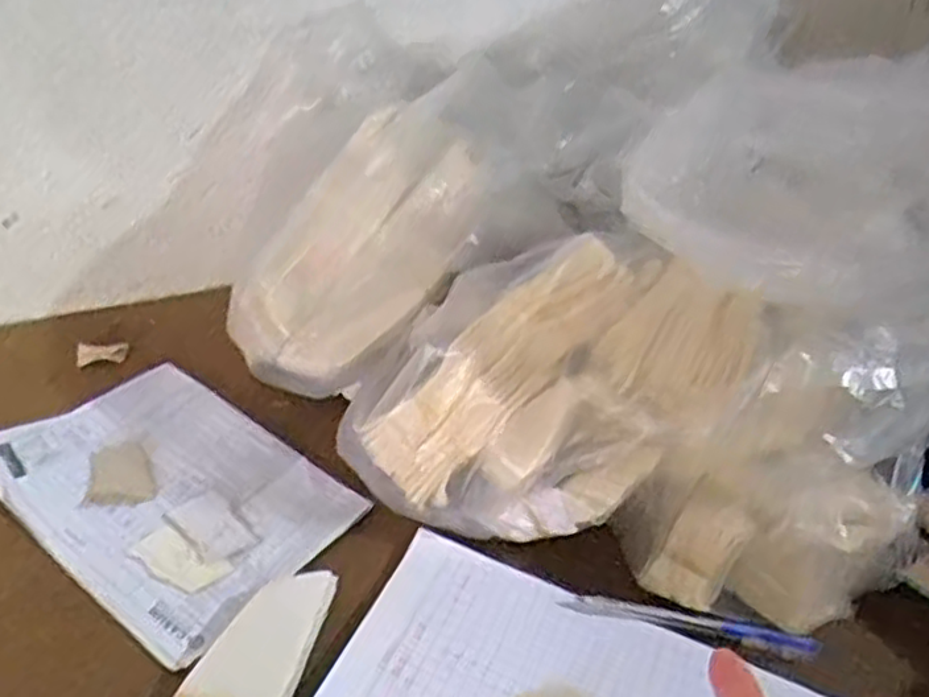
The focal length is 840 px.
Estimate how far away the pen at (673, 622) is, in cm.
47.8
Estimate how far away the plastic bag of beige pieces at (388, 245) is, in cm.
54.7
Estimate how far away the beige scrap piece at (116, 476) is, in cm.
54.7
